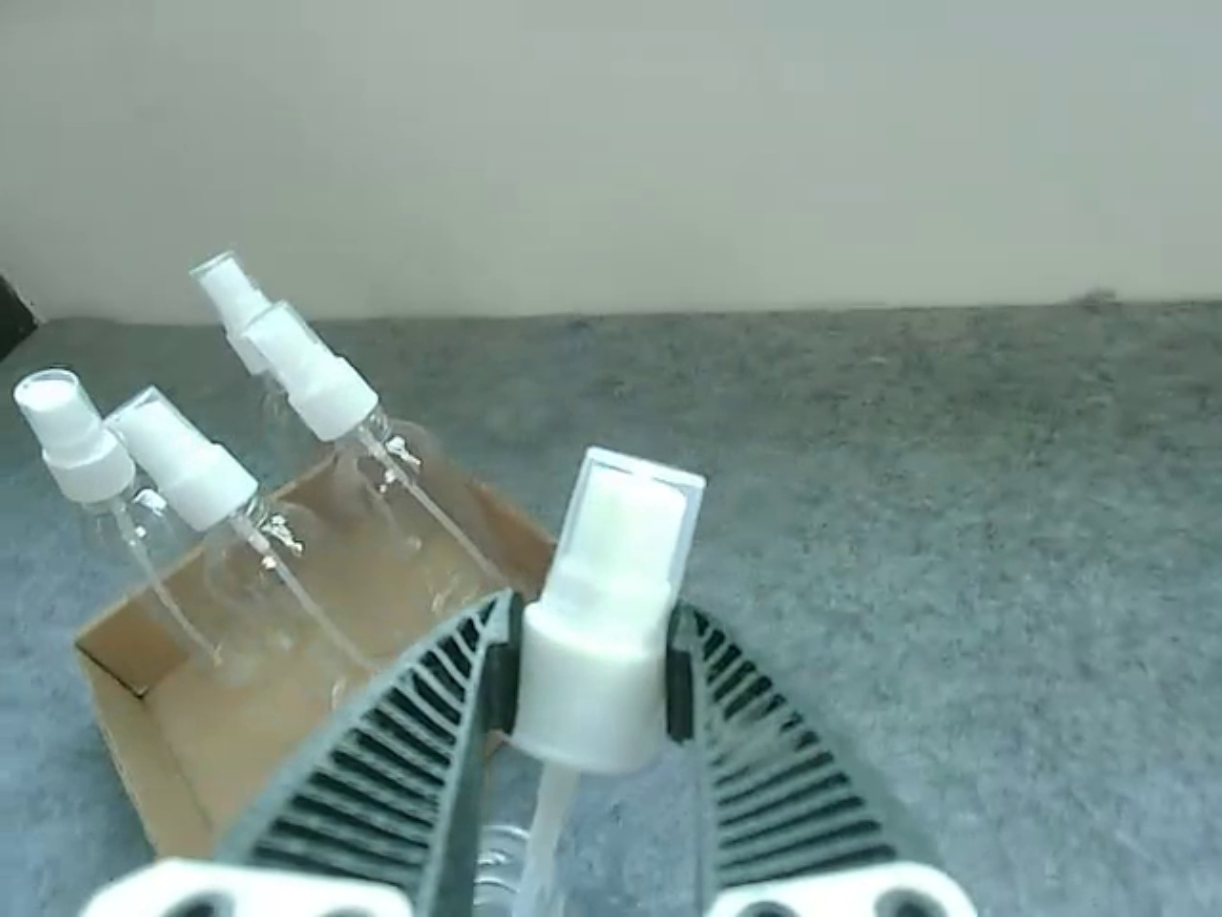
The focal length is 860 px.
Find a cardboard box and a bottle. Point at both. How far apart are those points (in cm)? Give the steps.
Cardboard box: at (193, 755), depth ≈ 32.9 cm
Bottle: at (264, 545), depth ≈ 26.6 cm
Gap across the image ≈ 10.1 cm
Depth gap = 32.9 − 26.6 = 6.3 cm
Distance = √(gap across the image² + depth gap²) = √(10.1² + 6.3²) = 11.9 cm
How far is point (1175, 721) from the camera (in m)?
0.255
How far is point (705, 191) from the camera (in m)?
0.408
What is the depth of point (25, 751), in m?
0.352
